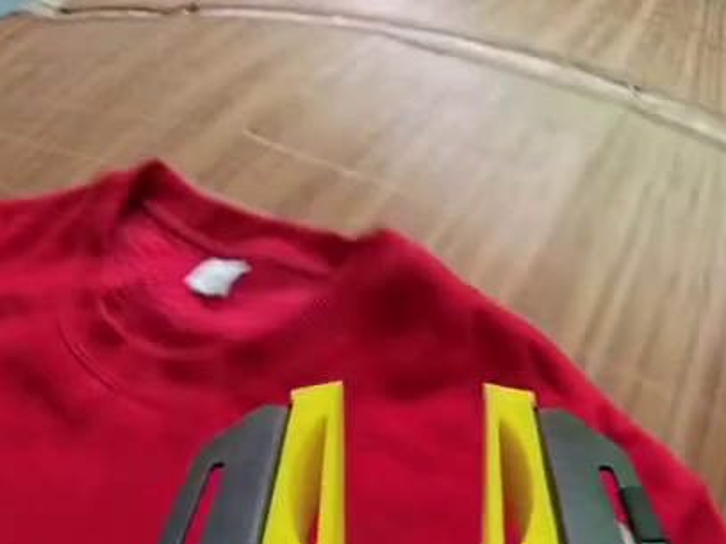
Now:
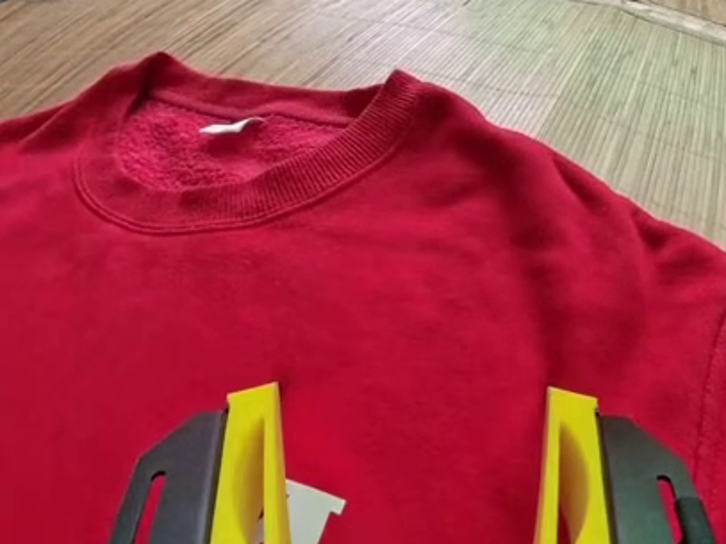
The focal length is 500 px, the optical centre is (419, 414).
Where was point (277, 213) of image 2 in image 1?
[253, 390]
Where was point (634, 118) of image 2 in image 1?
[621, 260]
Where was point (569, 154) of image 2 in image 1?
[547, 318]
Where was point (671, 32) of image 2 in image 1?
[677, 138]
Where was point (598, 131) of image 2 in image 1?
[582, 278]
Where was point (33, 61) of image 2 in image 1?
[31, 110]
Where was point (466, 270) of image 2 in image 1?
[427, 472]
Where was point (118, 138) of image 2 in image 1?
[107, 254]
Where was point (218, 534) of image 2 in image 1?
moved
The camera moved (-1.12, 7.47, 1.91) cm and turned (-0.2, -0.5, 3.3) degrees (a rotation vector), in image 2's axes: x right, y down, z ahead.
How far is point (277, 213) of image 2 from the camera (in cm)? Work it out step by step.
Same point in image 1: (253, 390)
Lens distortion: too large to triangulate
Depth ≈ 19.6 cm
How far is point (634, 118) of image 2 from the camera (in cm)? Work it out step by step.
Same point in image 1: (621, 260)
Lens distortion: too large to triangulate
Depth ≈ 23.7 cm
